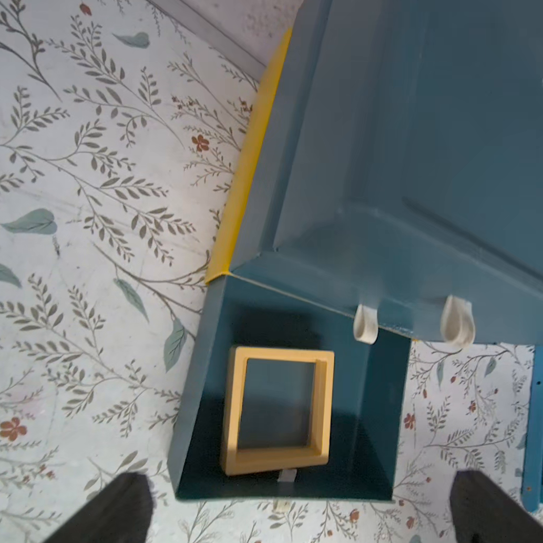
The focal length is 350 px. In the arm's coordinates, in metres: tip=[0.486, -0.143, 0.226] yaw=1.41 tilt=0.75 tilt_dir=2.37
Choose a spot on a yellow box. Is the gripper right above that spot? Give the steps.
Yellow box: at (252, 460)
Spot straight below the gripper: (188, 392)
Gap right in the picture ≈ 0.051 m
Gap up in the picture ≈ -0.053 m
Picture right, in the arm's axes = (cos(yaw), sin(yaw)) = (cos(1.41), sin(1.41)) = (0.160, 0.987)
Picture up, in the arm's axes = (-sin(yaw), cos(yaw)) = (-0.987, 0.160)
Move = gap right × picture right + gap up × picture up = 0.051 × (0.160, 0.987) + (-0.053) × (-0.987, 0.160) = (0.060, 0.042) m
Goal = tip + move = (0.486, -0.143) + (0.060, 0.042) = (0.546, -0.101) m
Length of the move = √(0.060² + 0.042²) = 0.073 m
Lined up (within 0.02 m)? 0.073 ≥ 0.02, so no
